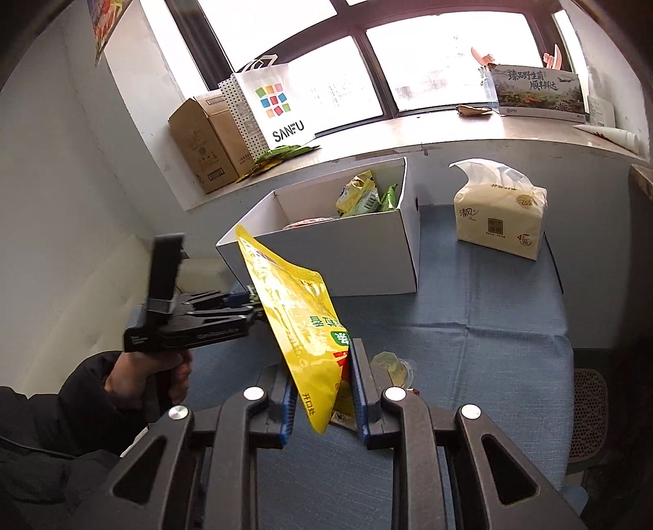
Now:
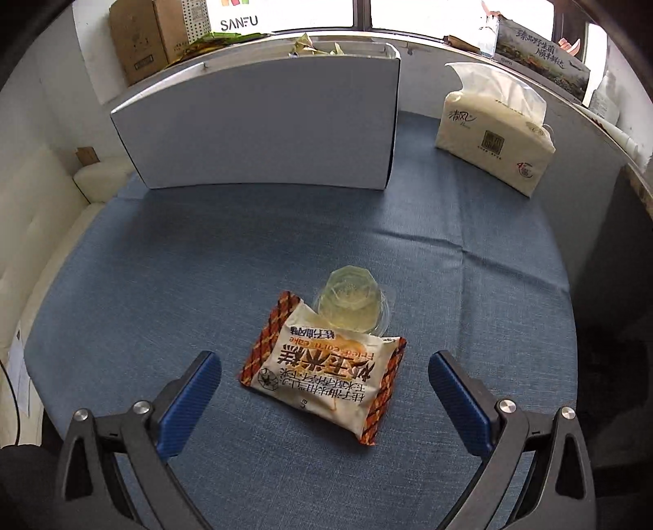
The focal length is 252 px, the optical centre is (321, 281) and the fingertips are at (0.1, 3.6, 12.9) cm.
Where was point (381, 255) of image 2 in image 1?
[410, 340]
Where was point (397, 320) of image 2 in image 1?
[417, 380]
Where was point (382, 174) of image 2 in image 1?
[412, 283]
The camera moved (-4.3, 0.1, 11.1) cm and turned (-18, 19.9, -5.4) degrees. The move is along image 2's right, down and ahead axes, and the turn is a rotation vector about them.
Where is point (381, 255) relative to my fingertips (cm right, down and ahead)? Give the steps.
Match in image 1: (410, 340)
Lens distortion: too large to triangulate
Depth ≈ 17.3 cm
Right of the camera = (x - centre x) * depth / focal length = (381 - 321) * 17.3 / 252 = 4.1 cm
Down from the camera = (y - centre y) * depth / focal length = (255 - 281) * 17.3 / 252 = -1.8 cm
Offset = (right, down, depth) - fingertips = (4.1, -1.8, 17.3) - (0.1, 3.6, 12.9) = (4.0, -5.4, 4.4) cm
Between the fingers? no
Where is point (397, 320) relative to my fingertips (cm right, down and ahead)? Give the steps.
Match in image 1: (417, 380)
Lens distortion: too large to triangulate
Depth ≈ 14.7 cm
Right of the camera ≈ 4.6 cm
Down from the camera ≈ 2.3 cm
Offset = (right, down, depth) - fingertips = (4.6, 2.3, 14.7) - (0.1, 3.6, 12.9) = (4.5, -1.3, 1.8) cm
Between the fingers? no
